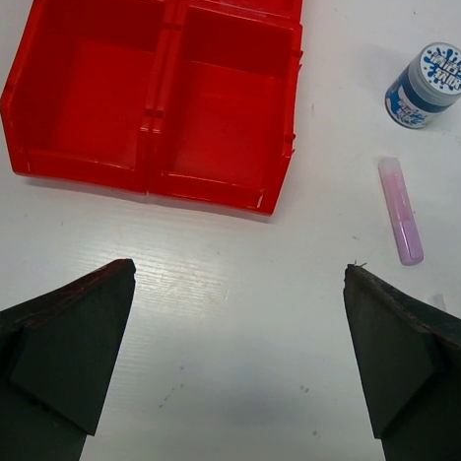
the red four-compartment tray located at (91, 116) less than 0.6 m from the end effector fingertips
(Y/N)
Y

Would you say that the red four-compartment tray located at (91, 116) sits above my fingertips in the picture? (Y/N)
Y

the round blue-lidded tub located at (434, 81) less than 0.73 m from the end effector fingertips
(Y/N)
Y

